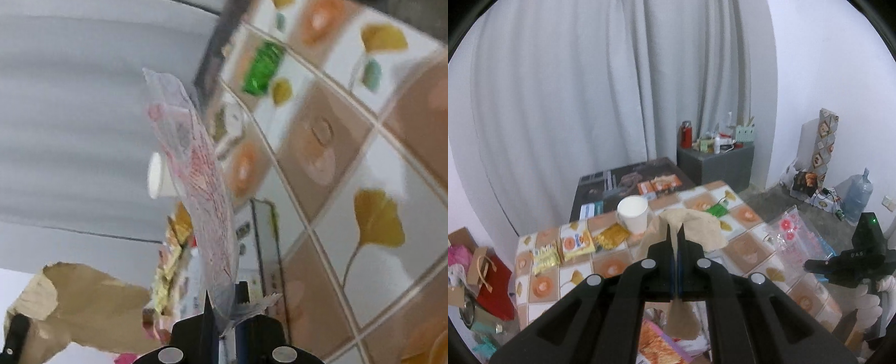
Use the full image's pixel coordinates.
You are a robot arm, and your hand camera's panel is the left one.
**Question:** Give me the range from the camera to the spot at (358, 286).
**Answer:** approximately 16.3 centimeters

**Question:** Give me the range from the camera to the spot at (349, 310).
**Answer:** approximately 16.4 centimeters

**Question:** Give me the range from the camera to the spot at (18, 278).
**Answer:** approximately 104.5 centimeters

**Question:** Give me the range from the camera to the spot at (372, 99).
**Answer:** approximately 18.1 centimeters

